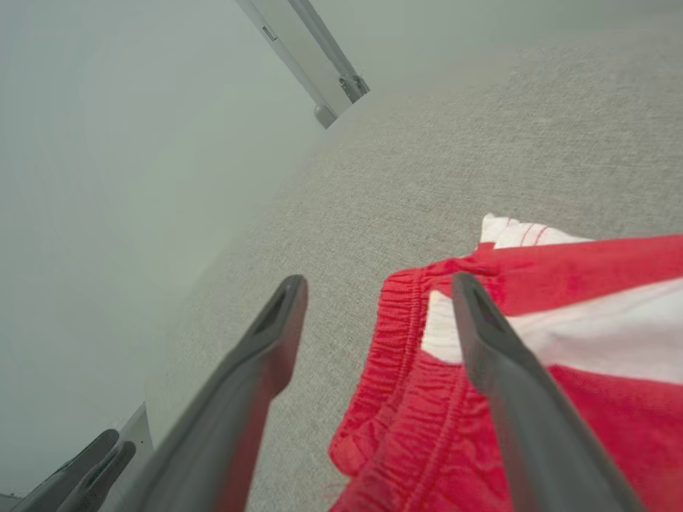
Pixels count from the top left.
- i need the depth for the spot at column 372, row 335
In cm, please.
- 19.1 centimeters
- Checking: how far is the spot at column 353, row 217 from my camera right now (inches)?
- 11.2 inches
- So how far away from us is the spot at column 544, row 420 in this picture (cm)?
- 6.3 centimeters
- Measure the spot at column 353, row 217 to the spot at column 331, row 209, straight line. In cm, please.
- 4.0 centimeters
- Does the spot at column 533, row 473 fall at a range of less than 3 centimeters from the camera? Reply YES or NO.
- NO
